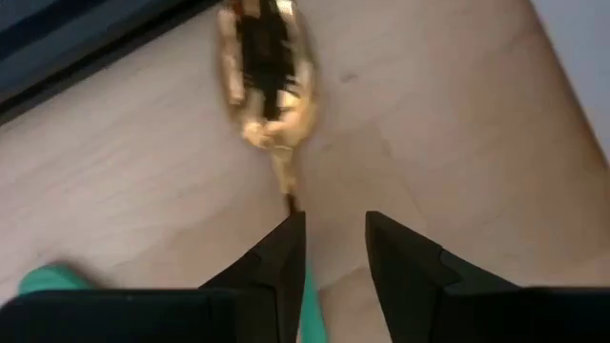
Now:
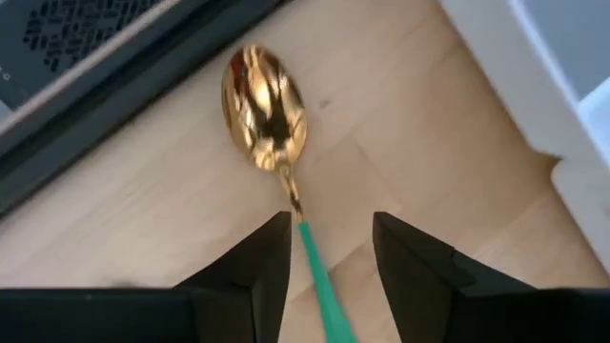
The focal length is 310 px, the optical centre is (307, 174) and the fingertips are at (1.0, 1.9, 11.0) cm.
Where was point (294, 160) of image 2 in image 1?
[296, 142]
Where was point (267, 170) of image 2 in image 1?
[261, 148]
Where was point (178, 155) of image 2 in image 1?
[157, 114]
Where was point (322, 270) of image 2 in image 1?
[312, 286]
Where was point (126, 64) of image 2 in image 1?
out of view
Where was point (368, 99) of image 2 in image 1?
[403, 81]
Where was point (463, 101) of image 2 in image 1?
[527, 101]
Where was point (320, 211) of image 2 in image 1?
[320, 213]
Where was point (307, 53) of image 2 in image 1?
[335, 13]
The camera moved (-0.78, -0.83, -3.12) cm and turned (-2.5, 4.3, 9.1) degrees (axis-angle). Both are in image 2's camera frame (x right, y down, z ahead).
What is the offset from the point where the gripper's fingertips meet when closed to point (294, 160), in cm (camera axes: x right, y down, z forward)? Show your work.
Match in image 1: (296, 142)
Lens distortion: small
With the camera's turn undone = (296, 142) rotated by (2.5, -4.3, -9.1) degrees = (266, 132)
Parallax in x = 266 - 294 = -28 px
Pixels from centre = 266 - 307 = -41 px
Depth = (focal length × move right - pixels from centre × move ahead) / parallax = (310 × (-0.78) - (-41) × (-3.12)) / (-28) = (-241.8 - 127.92) / (-28) = -369.72 / (-28) = 13.2 cm
Right of the camera = (x - centre x) × depth / focal length = (294 - 307) × 13.2 / 310 = -0.6 cm
Down from the camera = (y - centre y) × depth / focal length = (160 - 174) × 13.2 / 310 = -0.6 cm
From the fingertips = (right, down, depth) - fingertips = (-0.6, -0.6, 13.2) - (1.0, 1.9, 11.0) = (-1.6, -2.5, 2.2) cm
Between the fingers? no
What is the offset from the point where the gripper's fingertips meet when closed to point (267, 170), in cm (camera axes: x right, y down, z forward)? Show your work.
Match in image 1: (261, 148)
Lens distortion: small
With the camera's turn undone = (261, 148) rotated by (2.5, -4.3, -9.1) degrees = (232, 144)
Parallax in x = 232 - 267 = -35 px
Pixels from centre = 232 - 307 = -75 px
Depth = (focal length × move right - pixels from centre × move ahead) / parallax = (310 × (-0.78) - (-75) × (-3.12)) / (-35) = (-241.8 - 234) / (-35) = -475.8 / (-35) = 13.6 cm
Right of the camera = (x - centre x) × depth / focal length = (267 - 307) × 13.6 / 310 = -1.8 cm
Down from the camera = (y - centre y) × depth / focal length = (170 - 174) × 13.6 / 310 = -0.2 cm
From the fingertips = (right, down, depth) - fingertips = (-1.8, -0.2, 13.6) - (1.0, 1.9, 11.0) = (-2.8, -2.1, 2.6) cm
Between the fingers? no
